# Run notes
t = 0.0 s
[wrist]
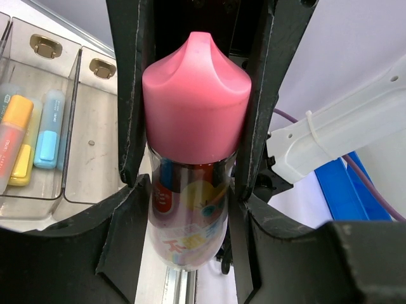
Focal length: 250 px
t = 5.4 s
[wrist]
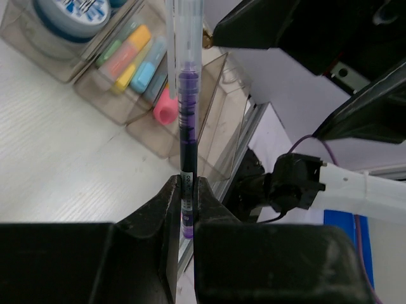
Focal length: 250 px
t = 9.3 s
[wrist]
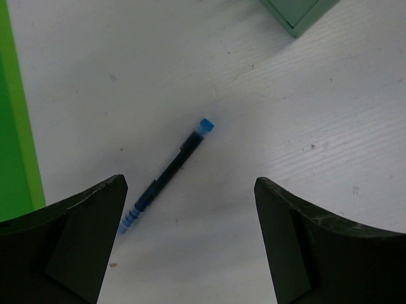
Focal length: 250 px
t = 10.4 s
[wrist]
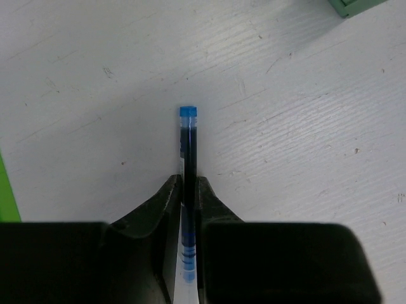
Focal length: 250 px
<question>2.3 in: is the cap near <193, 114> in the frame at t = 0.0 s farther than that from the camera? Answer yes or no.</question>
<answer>yes</answer>
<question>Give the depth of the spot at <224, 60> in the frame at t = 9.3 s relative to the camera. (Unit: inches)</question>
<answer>It's 6.6 in away.</answer>
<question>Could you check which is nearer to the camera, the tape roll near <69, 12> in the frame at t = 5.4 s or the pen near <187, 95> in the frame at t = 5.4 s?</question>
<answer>The pen is closer.</answer>
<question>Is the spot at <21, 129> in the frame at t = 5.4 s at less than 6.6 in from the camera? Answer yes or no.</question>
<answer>no</answer>
